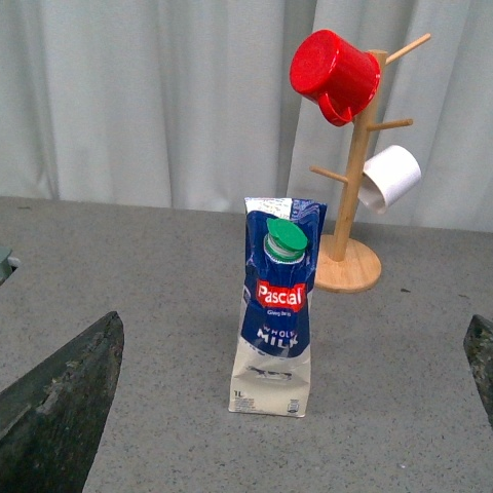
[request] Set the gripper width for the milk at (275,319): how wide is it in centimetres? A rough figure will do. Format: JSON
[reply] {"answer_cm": 5}
